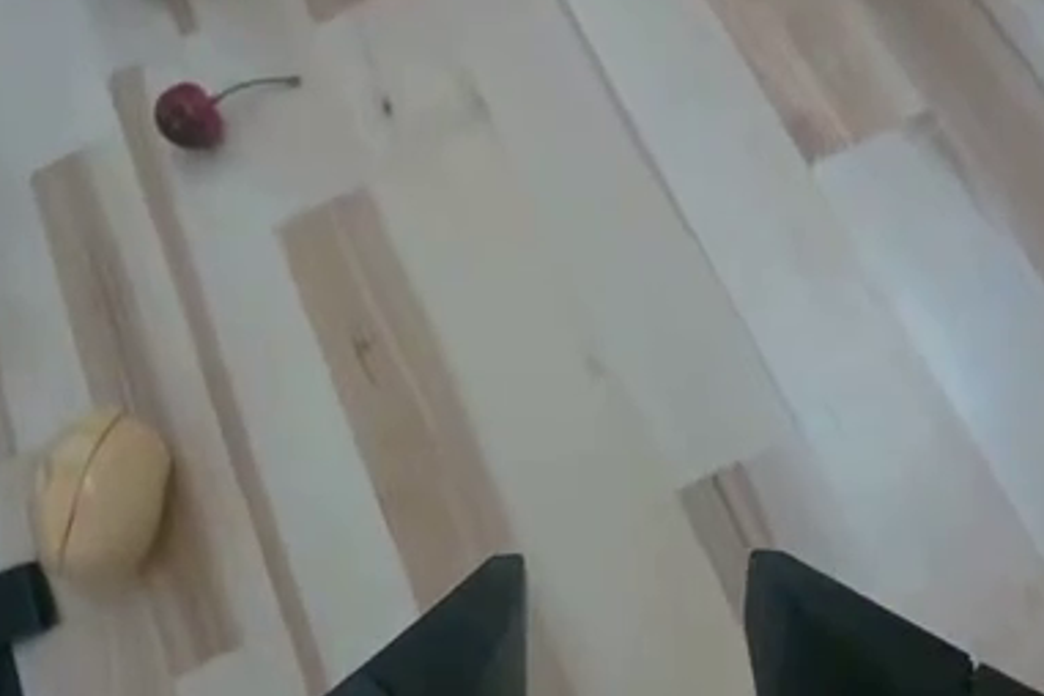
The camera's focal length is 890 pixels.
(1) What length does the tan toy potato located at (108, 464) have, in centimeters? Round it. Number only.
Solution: 5
